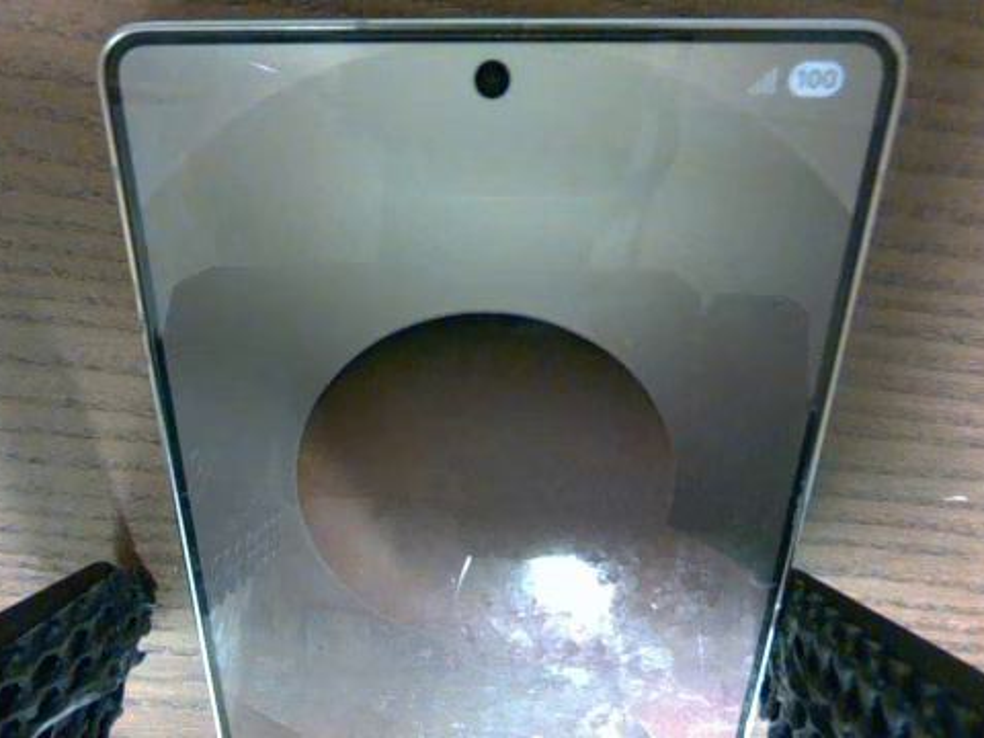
Getting the TCP in line with the phone at (x=495, y=370) takes 0.007 m to the right and 0.036 m up.
